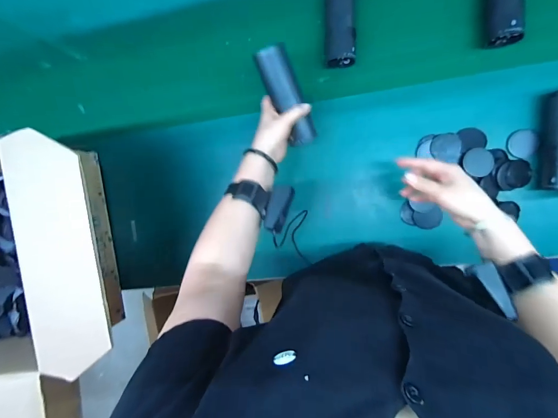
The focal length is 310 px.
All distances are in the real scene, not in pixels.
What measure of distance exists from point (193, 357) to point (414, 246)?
1.539 feet

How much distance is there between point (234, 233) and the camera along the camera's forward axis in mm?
424

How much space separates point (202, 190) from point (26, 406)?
2.092 ft

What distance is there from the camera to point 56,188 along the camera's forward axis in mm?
509

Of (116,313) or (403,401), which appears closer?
(403,401)

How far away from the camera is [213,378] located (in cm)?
22.6

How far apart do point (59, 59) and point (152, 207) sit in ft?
3.15

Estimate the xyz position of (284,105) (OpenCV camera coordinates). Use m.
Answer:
(0.008, -0.175, 0.515)

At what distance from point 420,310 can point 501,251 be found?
0.698ft

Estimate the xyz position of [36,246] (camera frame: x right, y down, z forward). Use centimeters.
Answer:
(-38.5, 5.9, 48.4)

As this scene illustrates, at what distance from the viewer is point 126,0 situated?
1254 millimetres

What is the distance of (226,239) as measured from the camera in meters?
0.42

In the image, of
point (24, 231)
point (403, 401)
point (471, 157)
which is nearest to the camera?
point (403, 401)

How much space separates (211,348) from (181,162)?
0.56 m

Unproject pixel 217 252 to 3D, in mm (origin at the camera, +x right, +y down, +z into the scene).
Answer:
(-82, 58, 404)

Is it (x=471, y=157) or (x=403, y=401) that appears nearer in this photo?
(x=403, y=401)

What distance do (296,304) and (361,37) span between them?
0.56 m

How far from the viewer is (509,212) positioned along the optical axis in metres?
0.55

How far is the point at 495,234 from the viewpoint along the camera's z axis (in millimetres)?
388

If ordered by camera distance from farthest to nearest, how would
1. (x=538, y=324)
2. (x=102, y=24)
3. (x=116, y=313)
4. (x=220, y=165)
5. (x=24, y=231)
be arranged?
(x=102, y=24)
(x=220, y=165)
(x=116, y=313)
(x=24, y=231)
(x=538, y=324)

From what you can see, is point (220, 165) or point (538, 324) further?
point (220, 165)

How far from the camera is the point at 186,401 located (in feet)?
0.69

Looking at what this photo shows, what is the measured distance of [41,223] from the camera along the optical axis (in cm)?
49.2
